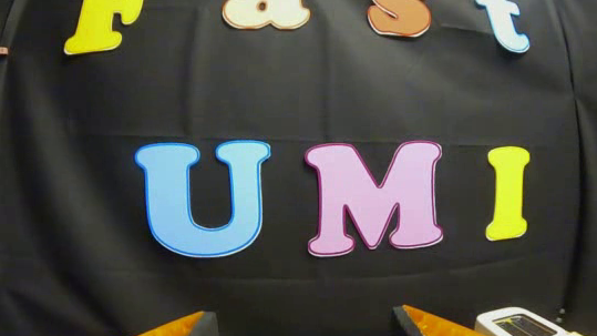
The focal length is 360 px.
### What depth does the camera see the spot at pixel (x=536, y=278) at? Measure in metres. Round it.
0.83

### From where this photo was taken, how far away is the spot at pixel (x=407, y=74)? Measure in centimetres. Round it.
86

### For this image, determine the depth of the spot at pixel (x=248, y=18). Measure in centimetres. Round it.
82

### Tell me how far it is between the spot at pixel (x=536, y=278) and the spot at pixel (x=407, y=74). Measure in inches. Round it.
31

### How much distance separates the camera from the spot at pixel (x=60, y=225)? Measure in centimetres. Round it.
74

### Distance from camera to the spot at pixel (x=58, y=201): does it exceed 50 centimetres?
Yes

